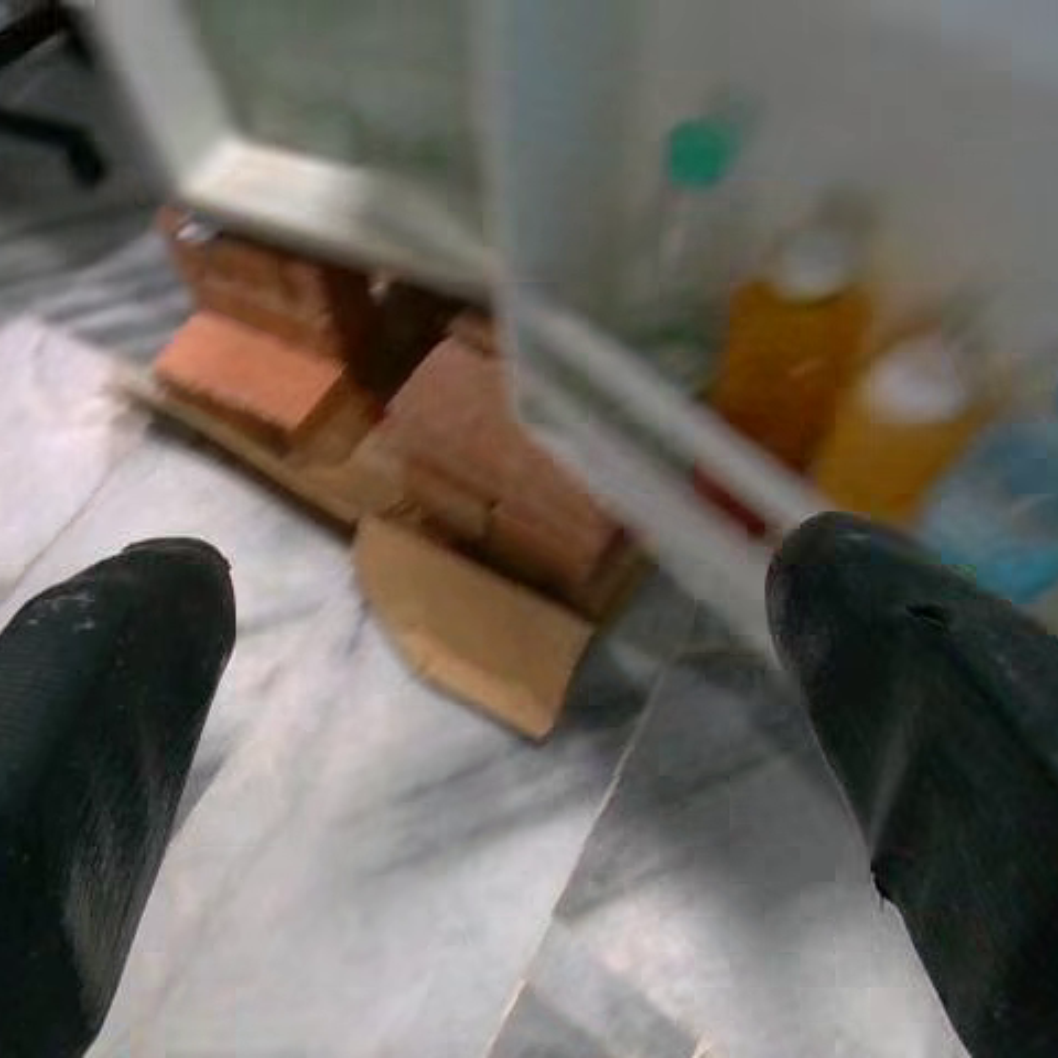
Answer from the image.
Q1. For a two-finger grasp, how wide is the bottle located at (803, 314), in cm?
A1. 6.0 cm

